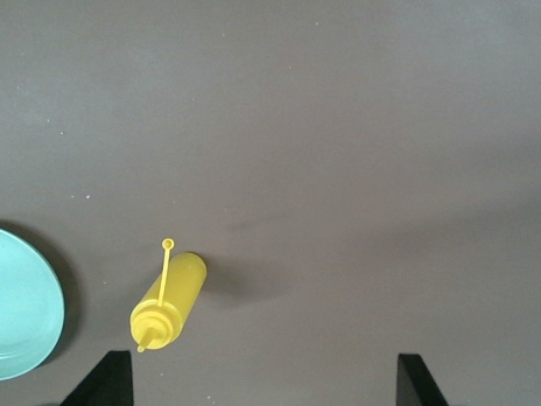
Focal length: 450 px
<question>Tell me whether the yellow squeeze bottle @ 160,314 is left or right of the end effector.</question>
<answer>left</answer>
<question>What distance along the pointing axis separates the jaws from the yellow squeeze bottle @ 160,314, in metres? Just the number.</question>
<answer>0.226</answer>
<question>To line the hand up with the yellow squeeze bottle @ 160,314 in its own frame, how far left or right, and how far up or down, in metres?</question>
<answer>0.109 left, then 0.068 down</answer>
